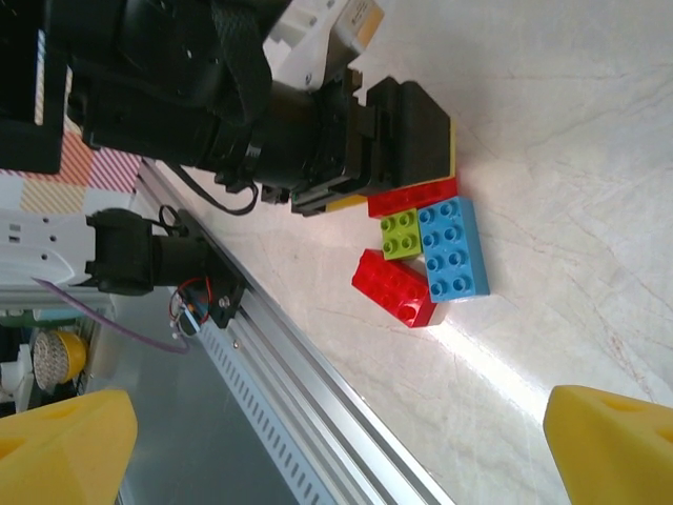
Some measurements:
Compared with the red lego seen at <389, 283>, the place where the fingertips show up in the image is lower.
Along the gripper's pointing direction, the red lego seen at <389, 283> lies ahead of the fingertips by 0.187 meters.
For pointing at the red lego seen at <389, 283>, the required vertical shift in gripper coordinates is down.
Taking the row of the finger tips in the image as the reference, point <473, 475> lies below it.
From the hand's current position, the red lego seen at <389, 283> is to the right.
